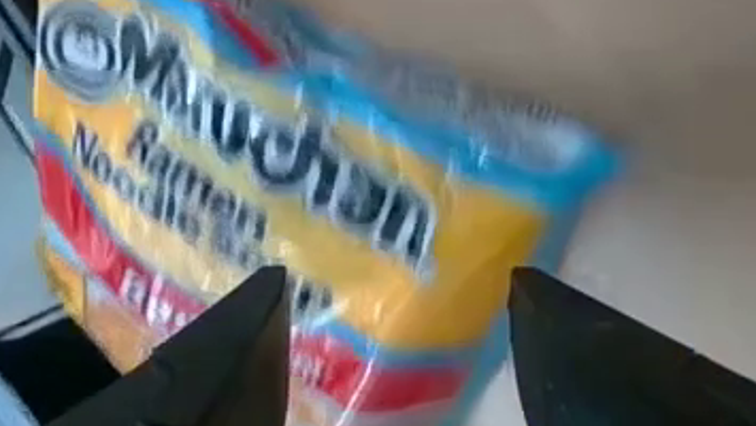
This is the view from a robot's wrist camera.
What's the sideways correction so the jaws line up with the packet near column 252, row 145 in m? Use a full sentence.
Seen from the wrist camera, the packet near column 252, row 145 is offset from the fingertips by 0.028m to the left.
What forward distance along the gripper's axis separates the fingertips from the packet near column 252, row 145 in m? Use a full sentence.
Counting only the direction the gripper points, the packet near column 252, row 145 is ahead of the jaw tips by 0.020m.
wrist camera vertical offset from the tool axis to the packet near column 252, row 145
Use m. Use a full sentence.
Aligning the fingers with the packet near column 252, row 145, as seen in the wrist camera, takes a vertical move of 0.019m up.
